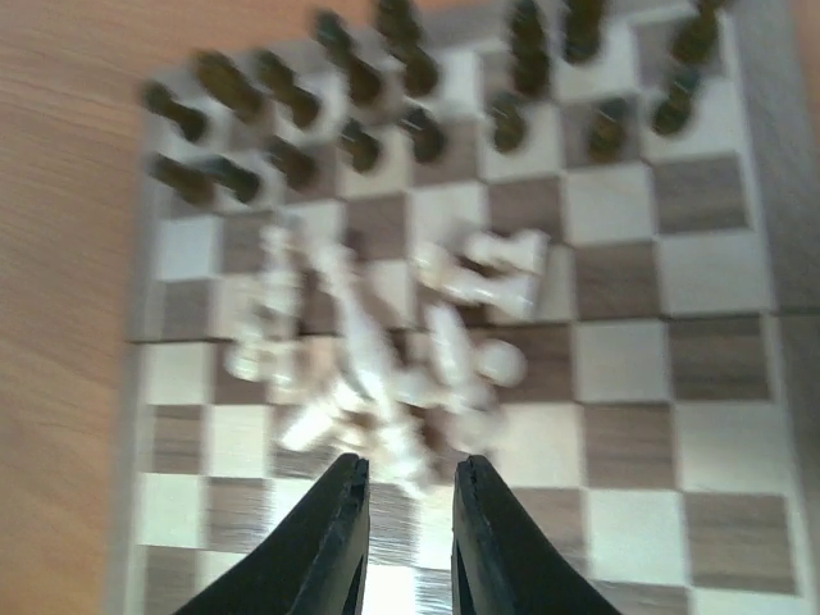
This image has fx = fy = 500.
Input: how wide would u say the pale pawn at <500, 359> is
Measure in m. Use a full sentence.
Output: Edge to edge, the pale pawn at <500, 359> spans 0.02 m.
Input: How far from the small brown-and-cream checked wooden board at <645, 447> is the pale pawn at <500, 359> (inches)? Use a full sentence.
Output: The actual distance between the pale pawn at <500, 359> and the small brown-and-cream checked wooden board at <645, 447> is close to 2 in.
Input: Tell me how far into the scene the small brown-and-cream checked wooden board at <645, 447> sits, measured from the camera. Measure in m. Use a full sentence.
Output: The z-distance from the camera to the small brown-and-cream checked wooden board at <645, 447> is 0.17 m.
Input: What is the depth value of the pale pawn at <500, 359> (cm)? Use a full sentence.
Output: Measured from the camera, the pale pawn at <500, 359> is 18 cm away.
